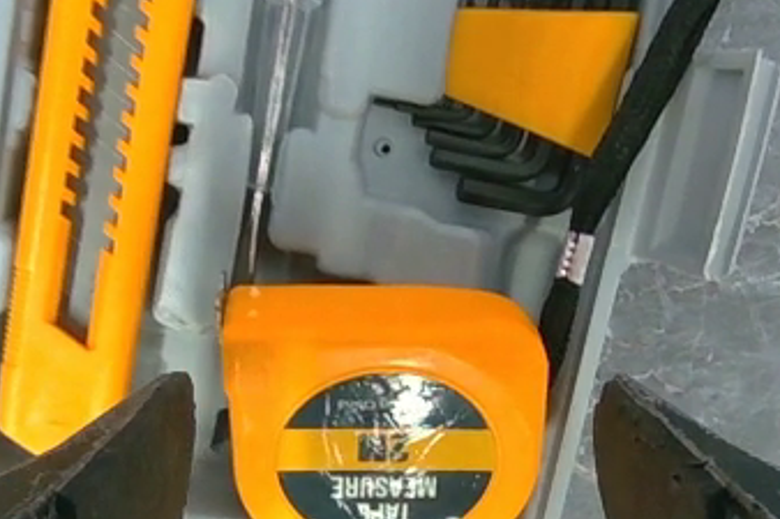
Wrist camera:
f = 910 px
Question: how far to the utility knife @ (109,81) from the fingertips
In cm, please. Use a full sentence.
Answer: The utility knife @ (109,81) is located 7.5 centimetres from the end effector's fingertips.

Question: teleop check: sideways distance from claw to the orange tape measure @ (386,427)? In cm, please. Use a full sentence.
Answer: With respect to the gripper tips, the lateral displacement of the orange tape measure @ (386,427) is 0.1 centimetres left.

